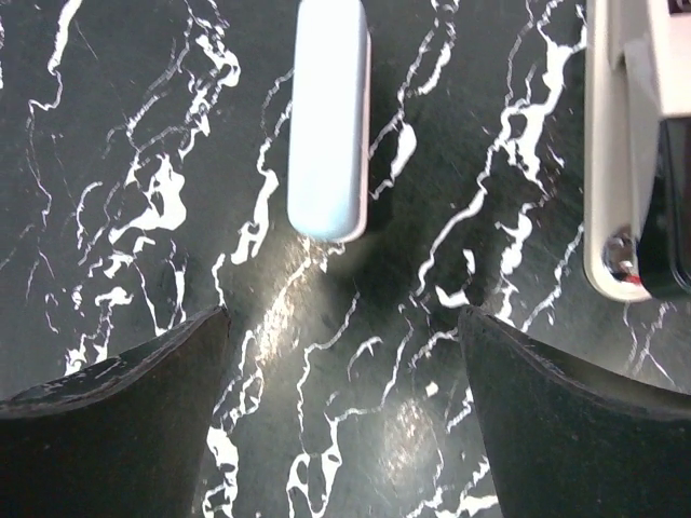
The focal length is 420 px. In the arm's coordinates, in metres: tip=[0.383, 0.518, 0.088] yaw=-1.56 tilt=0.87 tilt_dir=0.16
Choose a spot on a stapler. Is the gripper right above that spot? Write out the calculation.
Stapler: at (637, 163)
Spot straight below the gripper: (370, 298)
Error right in the picture: about 0.110 m
Error up in the picture: about 0.057 m
Picture right, in the arm's axes = (cos(yaw), sin(yaw)) = (cos(-1.56), sin(-1.56)) = (0.011, -1.000)
Picture up, in the arm's axes = (-sin(yaw), cos(yaw)) = (1.000, 0.011)
Move = error right * picture right + error up * picture up = 0.110 * (0.011, -1.000) + 0.057 * (1.000, 0.011) = (0.058, -0.109) m
New position = tip + move = (0.383, 0.518) + (0.058, -0.109) = (0.441, 0.409) m
Distance to move = sqrt(0.058^2 + (-0.109)^2) = 0.123 m
Lined up (within 0.02 m)? 0.123 >= 0.02, so no
